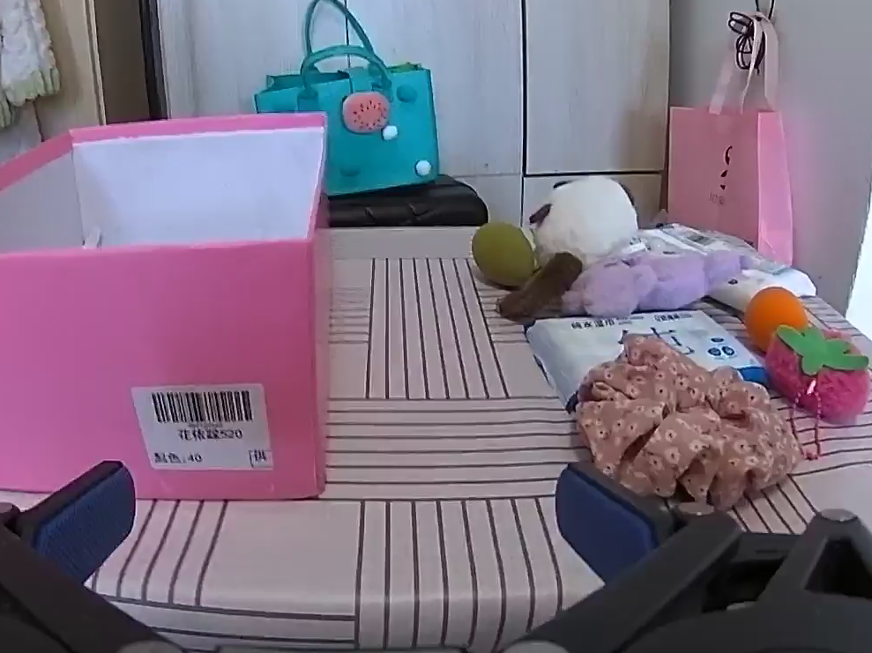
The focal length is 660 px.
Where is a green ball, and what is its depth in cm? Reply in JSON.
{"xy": [503, 255], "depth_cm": 43.9}
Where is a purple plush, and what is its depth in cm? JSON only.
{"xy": [641, 283], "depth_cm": 36.4}
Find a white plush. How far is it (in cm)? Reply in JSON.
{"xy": [592, 218], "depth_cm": 41.0}
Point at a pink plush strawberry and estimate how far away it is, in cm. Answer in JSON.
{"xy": [817, 370], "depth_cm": 27.4}
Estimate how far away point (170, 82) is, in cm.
117.7
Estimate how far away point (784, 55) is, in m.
0.848
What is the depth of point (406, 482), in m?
0.269
